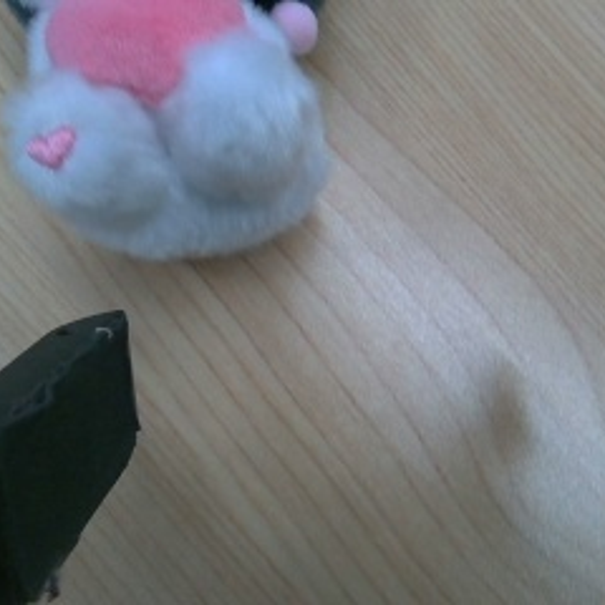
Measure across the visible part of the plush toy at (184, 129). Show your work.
Actual span ≈ 5.4 cm
Edge pixels: (8, 129), (321, 129)
Span in the image = 321 − 8 = 313 px
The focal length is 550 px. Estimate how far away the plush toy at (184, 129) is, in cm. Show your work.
Distance from the camera = focal length × actual span ÷ span in the image = 550 × 5.4 ÷ 313 = 9.5 cm
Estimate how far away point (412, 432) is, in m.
0.123
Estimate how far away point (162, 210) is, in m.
0.098
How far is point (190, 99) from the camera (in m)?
0.091
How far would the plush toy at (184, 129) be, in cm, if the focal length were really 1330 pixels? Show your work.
Distance from the camera = focal length × actual span ÷ span in the image = 1330 × 5.4 ÷ 313 = 22.9 cm
